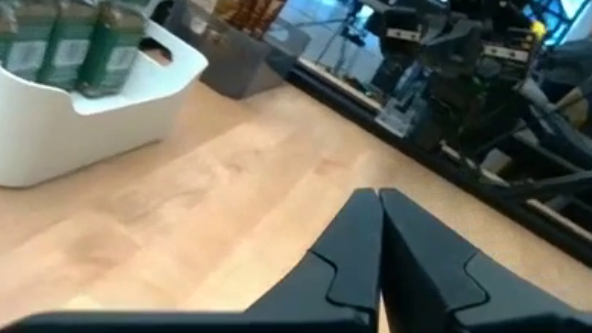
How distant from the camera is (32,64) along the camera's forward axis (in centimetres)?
38.4

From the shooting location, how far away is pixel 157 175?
1.320ft

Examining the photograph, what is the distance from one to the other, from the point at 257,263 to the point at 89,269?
0.117 meters

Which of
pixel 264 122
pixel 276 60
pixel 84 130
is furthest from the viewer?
pixel 276 60

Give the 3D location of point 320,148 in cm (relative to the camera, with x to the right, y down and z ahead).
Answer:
(3.0, -2.2, 59.5)

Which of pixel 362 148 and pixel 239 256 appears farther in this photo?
pixel 362 148

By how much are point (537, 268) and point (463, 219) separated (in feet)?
0.363

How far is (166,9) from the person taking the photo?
0.707 metres

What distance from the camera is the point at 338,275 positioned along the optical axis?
0.067 meters

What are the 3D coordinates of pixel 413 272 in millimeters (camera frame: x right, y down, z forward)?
(17, 16, 73)

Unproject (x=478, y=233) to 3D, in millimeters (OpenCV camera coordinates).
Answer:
(229, 84, 610)

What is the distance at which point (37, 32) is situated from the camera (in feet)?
1.212

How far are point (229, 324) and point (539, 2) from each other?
663mm

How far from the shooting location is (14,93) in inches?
11.07

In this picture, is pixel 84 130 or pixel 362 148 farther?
pixel 362 148

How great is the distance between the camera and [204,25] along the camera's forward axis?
1.954ft

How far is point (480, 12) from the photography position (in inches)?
21.82

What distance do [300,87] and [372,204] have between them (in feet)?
2.219

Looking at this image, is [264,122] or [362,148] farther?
[362,148]

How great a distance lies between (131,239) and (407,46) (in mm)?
411

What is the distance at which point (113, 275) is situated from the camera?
0.989 ft

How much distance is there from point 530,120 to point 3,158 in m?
1.019

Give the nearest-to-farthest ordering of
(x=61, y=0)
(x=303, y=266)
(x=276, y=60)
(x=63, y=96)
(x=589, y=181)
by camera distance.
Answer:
(x=303, y=266), (x=63, y=96), (x=61, y=0), (x=276, y=60), (x=589, y=181)
